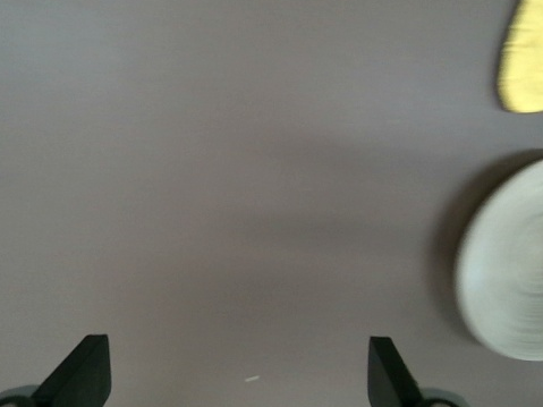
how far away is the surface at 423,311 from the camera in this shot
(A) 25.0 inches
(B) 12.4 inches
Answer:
A
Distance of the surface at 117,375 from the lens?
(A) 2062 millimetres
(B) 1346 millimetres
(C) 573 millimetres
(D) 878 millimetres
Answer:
C
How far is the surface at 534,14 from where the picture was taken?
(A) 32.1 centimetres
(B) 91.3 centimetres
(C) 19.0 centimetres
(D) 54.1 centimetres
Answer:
D
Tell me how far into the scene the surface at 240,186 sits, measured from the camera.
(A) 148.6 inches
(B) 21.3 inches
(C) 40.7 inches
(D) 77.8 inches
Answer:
B
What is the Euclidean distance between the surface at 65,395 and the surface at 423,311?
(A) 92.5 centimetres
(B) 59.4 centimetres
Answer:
B
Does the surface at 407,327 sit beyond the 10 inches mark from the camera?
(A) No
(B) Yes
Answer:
B
